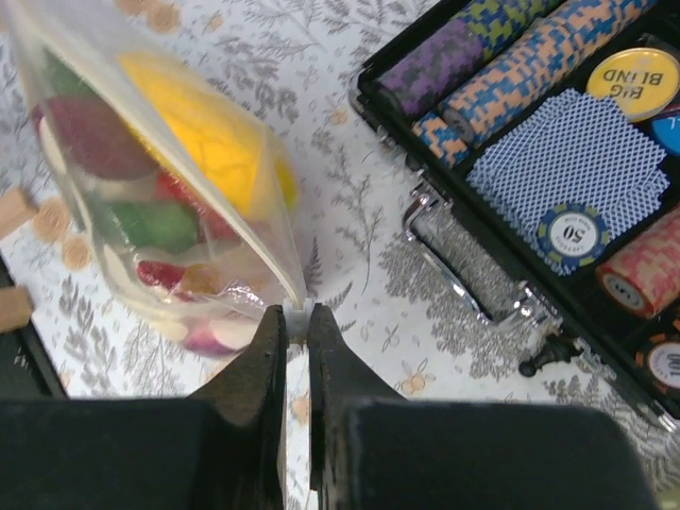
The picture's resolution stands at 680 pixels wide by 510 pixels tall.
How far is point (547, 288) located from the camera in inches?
11.14

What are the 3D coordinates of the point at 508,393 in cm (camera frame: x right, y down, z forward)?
(11.0, 9.1, 30.9)

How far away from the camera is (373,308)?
33.0 centimetres

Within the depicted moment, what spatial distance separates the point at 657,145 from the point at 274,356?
33.0cm

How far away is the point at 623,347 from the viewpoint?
0.29 meters

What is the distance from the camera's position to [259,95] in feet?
1.22

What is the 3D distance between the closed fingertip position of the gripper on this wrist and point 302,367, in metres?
0.19

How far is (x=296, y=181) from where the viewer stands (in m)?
0.35

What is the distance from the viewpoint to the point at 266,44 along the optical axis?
38.1 cm

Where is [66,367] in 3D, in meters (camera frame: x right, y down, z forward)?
(-0.218, 0.089, 0.346)

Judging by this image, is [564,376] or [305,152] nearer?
[564,376]

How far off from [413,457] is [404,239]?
309 mm

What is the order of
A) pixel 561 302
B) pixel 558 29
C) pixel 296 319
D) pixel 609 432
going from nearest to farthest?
pixel 609 432
pixel 296 319
pixel 561 302
pixel 558 29

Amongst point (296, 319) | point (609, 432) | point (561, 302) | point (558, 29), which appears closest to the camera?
point (609, 432)

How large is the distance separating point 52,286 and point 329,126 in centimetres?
26.2

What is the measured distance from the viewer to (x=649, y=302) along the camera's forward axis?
27.0 centimetres

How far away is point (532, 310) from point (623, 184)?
100mm

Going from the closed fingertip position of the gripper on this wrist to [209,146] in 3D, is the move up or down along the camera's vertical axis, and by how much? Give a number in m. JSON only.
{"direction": "up", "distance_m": 0.069}

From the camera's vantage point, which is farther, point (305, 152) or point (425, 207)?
point (305, 152)

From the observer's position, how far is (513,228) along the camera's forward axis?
1.002ft

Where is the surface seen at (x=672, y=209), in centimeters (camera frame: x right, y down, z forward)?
(20.1, -2.7, 29.4)

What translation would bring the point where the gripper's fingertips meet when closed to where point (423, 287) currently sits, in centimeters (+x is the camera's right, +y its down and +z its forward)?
(7.1, 0.3, 18.0)

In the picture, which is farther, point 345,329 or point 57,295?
point 57,295

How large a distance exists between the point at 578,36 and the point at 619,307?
0.568ft

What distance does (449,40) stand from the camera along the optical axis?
31.0 centimetres

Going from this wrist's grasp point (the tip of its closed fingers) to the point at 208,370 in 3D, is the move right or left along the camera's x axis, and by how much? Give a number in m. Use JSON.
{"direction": "left", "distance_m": 0.084}

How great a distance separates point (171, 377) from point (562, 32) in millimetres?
357
